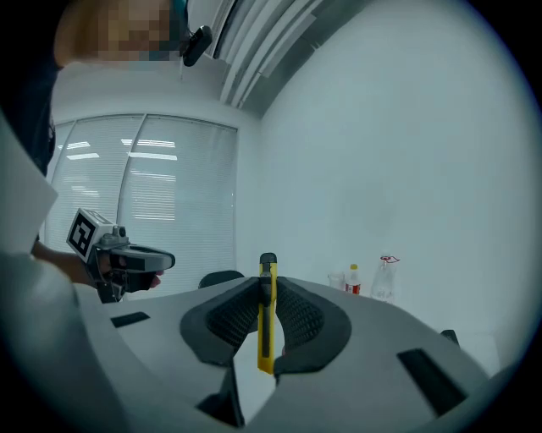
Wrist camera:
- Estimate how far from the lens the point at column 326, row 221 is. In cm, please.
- 64.0 cm
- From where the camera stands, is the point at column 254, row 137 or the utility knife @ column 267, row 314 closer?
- The utility knife @ column 267, row 314
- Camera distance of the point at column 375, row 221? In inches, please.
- 16.8 in
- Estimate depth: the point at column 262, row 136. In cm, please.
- 140.3 cm
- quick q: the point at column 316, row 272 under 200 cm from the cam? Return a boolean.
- True
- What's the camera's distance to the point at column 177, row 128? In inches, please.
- 39.9 in
